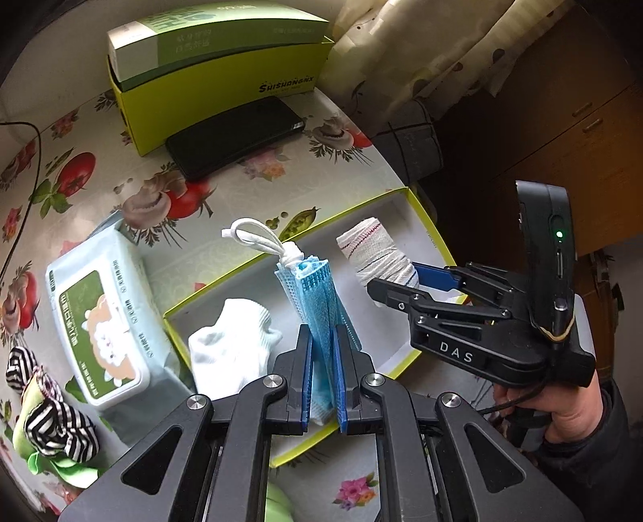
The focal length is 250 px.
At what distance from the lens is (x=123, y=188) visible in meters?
0.19

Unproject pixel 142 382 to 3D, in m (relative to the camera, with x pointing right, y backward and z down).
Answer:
(-0.112, -0.114, 0.071)

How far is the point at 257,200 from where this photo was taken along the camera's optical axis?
9.46 inches

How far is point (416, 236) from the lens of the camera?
28.6 centimetres

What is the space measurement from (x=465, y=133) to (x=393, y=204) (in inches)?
27.49

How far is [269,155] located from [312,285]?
8.29 inches

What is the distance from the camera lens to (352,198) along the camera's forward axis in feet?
0.91

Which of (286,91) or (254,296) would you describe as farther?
(286,91)

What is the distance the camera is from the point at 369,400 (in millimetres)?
73

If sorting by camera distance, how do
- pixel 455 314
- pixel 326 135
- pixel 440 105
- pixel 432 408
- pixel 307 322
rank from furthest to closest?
pixel 440 105, pixel 326 135, pixel 455 314, pixel 307 322, pixel 432 408

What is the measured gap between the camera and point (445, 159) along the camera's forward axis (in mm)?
780

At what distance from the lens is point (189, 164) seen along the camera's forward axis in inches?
8.50

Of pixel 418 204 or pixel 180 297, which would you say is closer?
pixel 180 297

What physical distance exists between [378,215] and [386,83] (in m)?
0.27

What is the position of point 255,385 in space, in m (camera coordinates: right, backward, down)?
(-0.022, -0.077, 0.040)

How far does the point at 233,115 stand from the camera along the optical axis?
0.25 metres

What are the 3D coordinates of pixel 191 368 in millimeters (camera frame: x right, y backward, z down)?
(-90, -148, 70)

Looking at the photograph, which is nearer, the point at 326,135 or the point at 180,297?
the point at 180,297

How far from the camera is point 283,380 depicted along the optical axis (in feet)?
0.26

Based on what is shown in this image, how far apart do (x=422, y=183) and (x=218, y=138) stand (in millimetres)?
856

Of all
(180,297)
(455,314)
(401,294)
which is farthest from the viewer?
(180,297)

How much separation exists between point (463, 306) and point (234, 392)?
155 mm

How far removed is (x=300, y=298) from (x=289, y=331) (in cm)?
11.7
